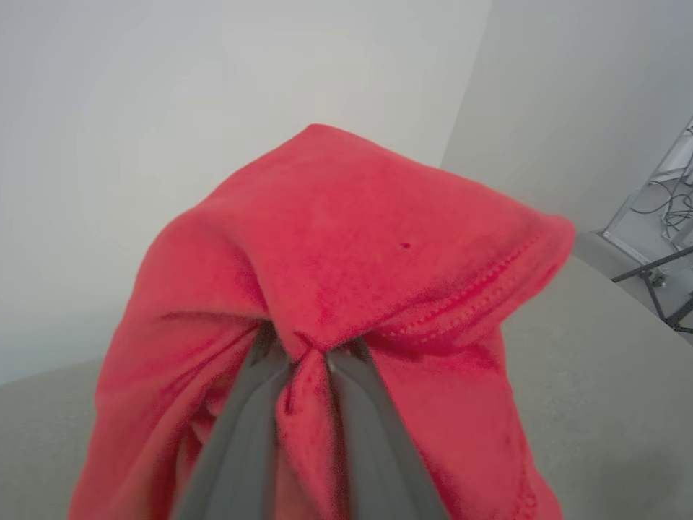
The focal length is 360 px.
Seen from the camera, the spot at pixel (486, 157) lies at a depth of 744 millimeters.
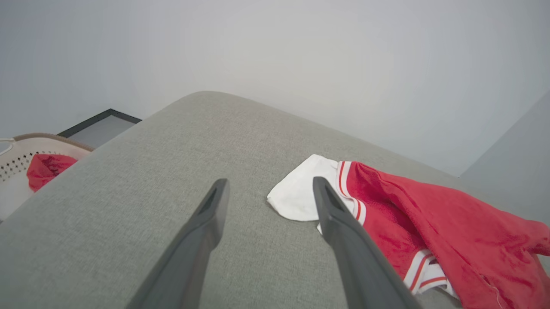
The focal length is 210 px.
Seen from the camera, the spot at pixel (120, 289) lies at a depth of 181 millimeters.
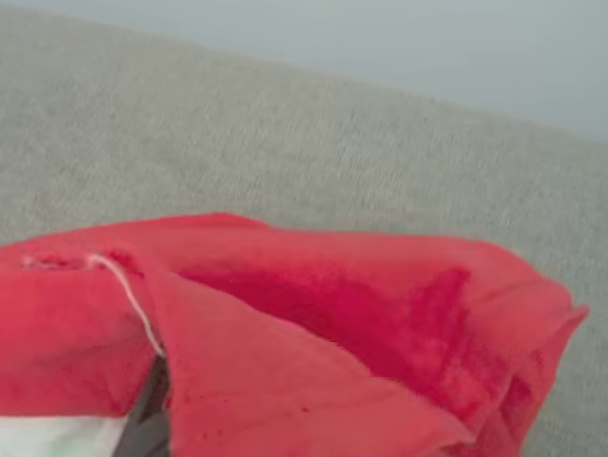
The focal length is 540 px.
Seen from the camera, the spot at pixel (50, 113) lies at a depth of 288 millimeters.
